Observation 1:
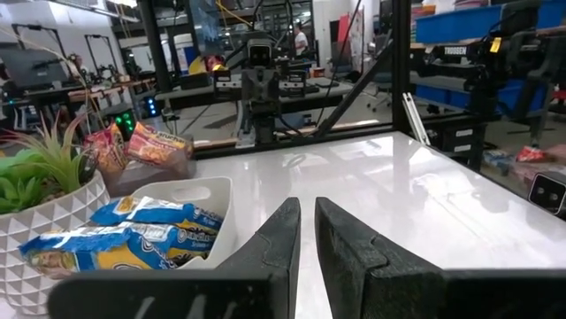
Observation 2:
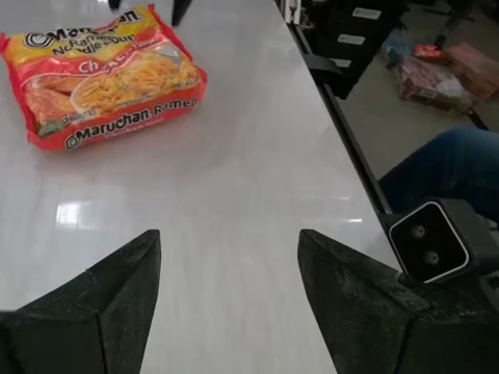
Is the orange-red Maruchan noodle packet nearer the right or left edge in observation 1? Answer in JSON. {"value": "left"}
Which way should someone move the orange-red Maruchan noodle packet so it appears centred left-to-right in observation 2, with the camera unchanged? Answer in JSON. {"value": "right"}
